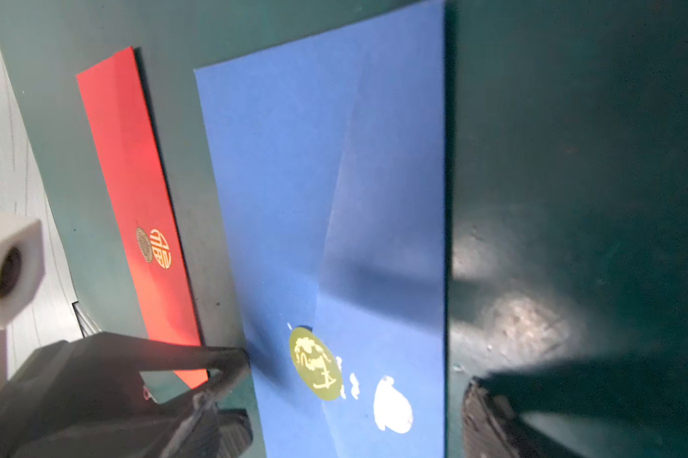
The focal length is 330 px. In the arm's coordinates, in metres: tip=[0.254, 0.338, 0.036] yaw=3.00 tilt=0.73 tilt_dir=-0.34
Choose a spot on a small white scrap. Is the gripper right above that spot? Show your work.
Small white scrap: at (390, 407)
Where the gripper would land: (383, 366)
Gap right in the picture ≈ 0.003 m
Gap up in the picture ≈ -0.015 m
Picture right, in the arm's axes = (cos(yaw), sin(yaw)) = (cos(3.00), sin(3.00)) = (-0.990, 0.141)
Picture up, in the arm's axes = (-sin(yaw), cos(yaw)) = (-0.141, -0.990)
Move = gap right * picture right + gap up * picture up = 0.003 * (-0.990, 0.141) + (-0.015) * (-0.141, -0.990) = (-0.001, 0.015) m
Goal = tip + move = (0.254, 0.338) + (-0.001, 0.015) = (0.253, 0.353) m
Length of the move = sqrt((-0.001)^2 + 0.015^2) = 0.015 m
Lined up (within 0.02 m)? 0.015 < 0.02, so yes
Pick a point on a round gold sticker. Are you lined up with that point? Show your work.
Round gold sticker: at (317, 367)
Where the gripper would land: (383, 366)
Gap right in the picture ≈ -0.032 m
Gap up in the picture ≈ -0.018 m
Picture right, in the arm's axes = (cos(yaw), sin(yaw)) = (cos(3.00), sin(3.00)) = (-0.990, 0.141)
Picture up, in the arm's axes = (-sin(yaw), cos(yaw)) = (-0.141, -0.990)
Move = gap right * picture right + gap up * picture up = -0.032 * (-0.990, 0.141) + (-0.018) * (-0.141, -0.990) = (0.034, 0.013) m
Goal = tip + move = (0.254, 0.338) + (0.034, 0.013) = (0.288, 0.351) m
Length of the move = sqrt(0.034^2 + 0.013^2) = 0.036 m
Lined up (within 0.02 m)? 0.036 >= 0.02, so no
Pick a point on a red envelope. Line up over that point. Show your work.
Red envelope: at (112, 92)
Where the gripper would land: (383, 366)
Gap right in the picture ≈ -0.198 m
Gap up in the picture ≈ 0.084 m
Picture right, in the arm's axes = (cos(yaw), sin(yaw)) = (cos(3.00), sin(3.00)) = (-0.990, 0.141)
Picture up, in the arm's axes = (-sin(yaw), cos(yaw)) = (-0.141, -0.990)
Move = gap right * picture right + gap up * picture up = -0.198 * (-0.990, 0.141) + 0.084 * (-0.141, -0.990) = (0.184, -0.111) m
Goal = tip + move = (0.254, 0.338) + (0.184, -0.111) = (0.438, 0.227) m
Length of the move = sqrt(0.184^2 + (-0.111)^2) = 0.215 m
Already lined up (within 0.02 m)? 0.215 >= 0.02, so no
